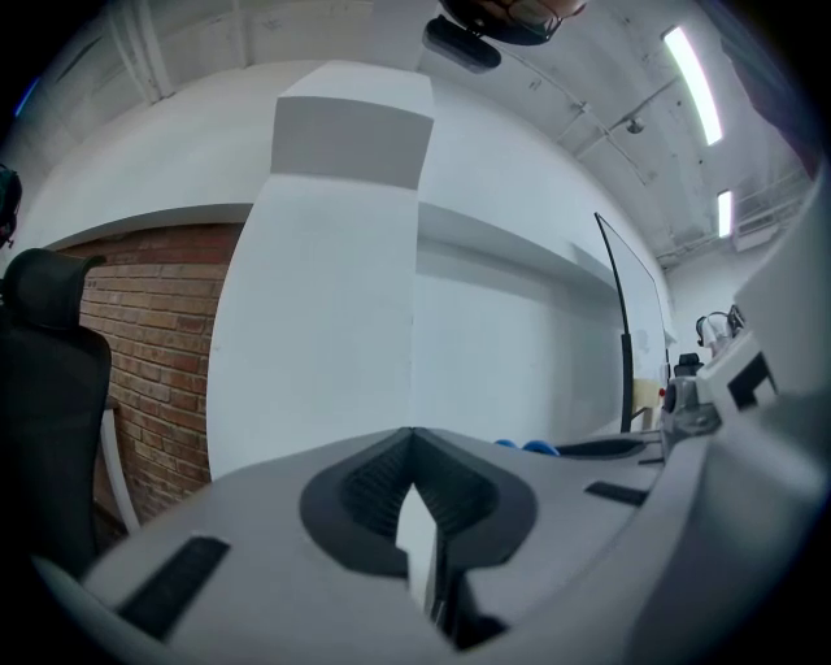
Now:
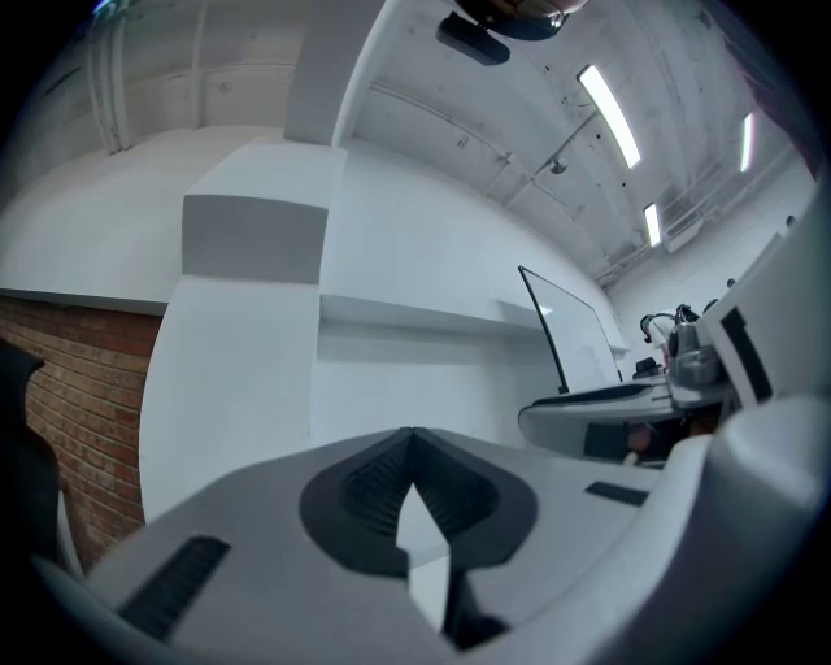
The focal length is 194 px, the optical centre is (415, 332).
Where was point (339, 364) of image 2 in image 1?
[422, 277]
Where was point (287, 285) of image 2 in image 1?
[386, 188]
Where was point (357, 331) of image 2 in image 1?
[439, 250]
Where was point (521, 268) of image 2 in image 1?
[597, 215]
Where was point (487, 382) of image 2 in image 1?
[551, 323]
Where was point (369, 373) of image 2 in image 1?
[449, 290]
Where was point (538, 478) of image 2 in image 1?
on the gripper
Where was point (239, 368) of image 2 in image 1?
[341, 255]
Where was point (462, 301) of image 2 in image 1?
[541, 236]
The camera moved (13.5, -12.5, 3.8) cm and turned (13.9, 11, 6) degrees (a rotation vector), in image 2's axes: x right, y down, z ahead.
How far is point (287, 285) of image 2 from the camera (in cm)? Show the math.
Match in image 1: (386, 188)
Lens distortion: too large to triangulate
Depth ~ 45.1 cm
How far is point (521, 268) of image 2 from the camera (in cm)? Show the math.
Match in image 1: (597, 215)
Lens distortion: too large to triangulate
Depth ~ 84.7 cm
